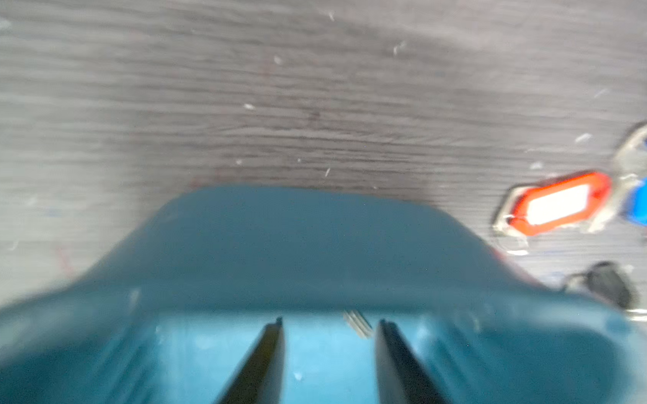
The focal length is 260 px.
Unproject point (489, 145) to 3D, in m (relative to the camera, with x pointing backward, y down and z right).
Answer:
(-0.105, -0.022, 0.068)

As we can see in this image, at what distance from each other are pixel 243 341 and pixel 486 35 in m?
0.150

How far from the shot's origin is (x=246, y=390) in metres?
0.064

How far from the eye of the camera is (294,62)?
0.271ft

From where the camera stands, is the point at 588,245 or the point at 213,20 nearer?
the point at 213,20

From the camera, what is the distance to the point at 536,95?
99mm

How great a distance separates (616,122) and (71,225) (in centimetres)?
22.2

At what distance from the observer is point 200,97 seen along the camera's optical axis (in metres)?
0.083

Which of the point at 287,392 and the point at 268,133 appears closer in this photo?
the point at 268,133

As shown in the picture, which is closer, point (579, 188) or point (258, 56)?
point (258, 56)

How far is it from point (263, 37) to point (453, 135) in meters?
0.077

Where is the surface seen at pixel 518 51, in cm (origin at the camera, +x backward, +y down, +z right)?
(-9.1, -5.1, 7.0)

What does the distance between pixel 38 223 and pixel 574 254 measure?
0.812 ft

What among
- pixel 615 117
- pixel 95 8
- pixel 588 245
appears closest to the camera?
pixel 95 8

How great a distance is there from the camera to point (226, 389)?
64 mm

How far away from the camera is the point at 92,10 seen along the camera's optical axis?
0.231ft

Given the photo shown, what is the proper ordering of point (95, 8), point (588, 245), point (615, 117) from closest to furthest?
point (95, 8) < point (615, 117) < point (588, 245)

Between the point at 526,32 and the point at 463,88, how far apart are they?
2.6 cm

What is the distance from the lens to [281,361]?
0.090 meters

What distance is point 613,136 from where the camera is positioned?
0.362 feet

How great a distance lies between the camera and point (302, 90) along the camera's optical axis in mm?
87

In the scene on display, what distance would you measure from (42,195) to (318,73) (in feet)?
0.343

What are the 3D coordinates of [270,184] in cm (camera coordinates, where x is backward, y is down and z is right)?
(-9.9, -0.6, -2.0)
